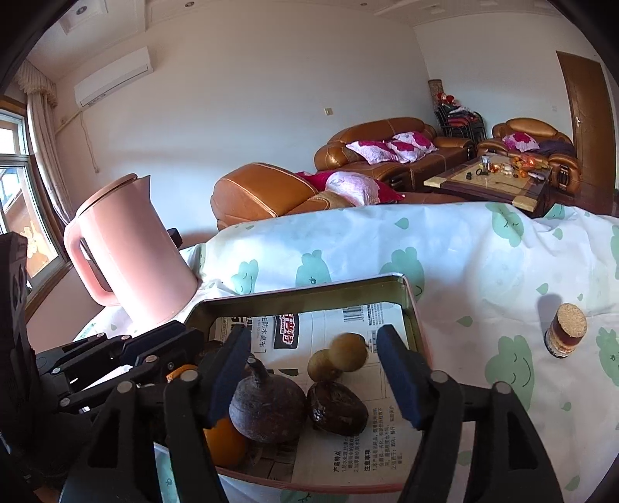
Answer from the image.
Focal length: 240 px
The photo places the point at x=305, y=236 at a depth of 26.5 cm.
Between the point at x=345, y=330 and the point at x=146, y=153, the greater distance from the camera belongs to the point at x=146, y=153.
Between the point at x=276, y=329 and the point at x=161, y=206, the one more in the foreground is the point at x=276, y=329.
Between the point at x=370, y=252 and the point at x=491, y=284, the more distant from the lens is the point at x=370, y=252.
From the point at x=370, y=252 to the point at x=276, y=329 it is 11.5 cm.
From the point at x=161, y=206 to the point at x=491, y=284 it is 239.2 cm.
